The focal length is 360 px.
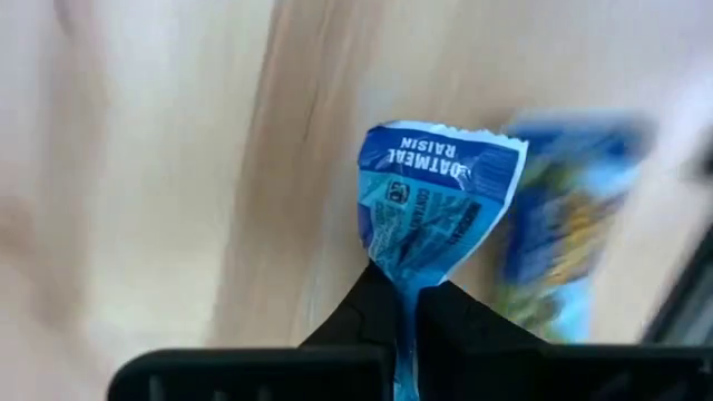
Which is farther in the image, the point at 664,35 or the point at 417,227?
the point at 664,35

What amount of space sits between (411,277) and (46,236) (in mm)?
93

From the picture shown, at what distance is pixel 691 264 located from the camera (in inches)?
5.98

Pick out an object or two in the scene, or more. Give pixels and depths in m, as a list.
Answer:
- blue-and-white granola bar (437, 201): 0.077 m

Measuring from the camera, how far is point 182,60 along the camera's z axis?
0.086m

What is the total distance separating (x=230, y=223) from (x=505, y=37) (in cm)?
9.5

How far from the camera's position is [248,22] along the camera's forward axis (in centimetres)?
8.6

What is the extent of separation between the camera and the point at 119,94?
85 mm

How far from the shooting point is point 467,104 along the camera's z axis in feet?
0.349

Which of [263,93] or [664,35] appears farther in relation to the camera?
[664,35]

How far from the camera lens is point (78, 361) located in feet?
0.345

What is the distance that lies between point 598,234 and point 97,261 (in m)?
0.161

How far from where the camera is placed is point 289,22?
0.088 meters

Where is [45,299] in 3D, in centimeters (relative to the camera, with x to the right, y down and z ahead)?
(-8.6, 2.6, 9.7)

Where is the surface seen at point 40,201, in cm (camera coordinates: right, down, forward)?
(-7.9, -0.1, 8.9)

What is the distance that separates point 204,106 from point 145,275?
0.051m

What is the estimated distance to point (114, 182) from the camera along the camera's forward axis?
0.091m
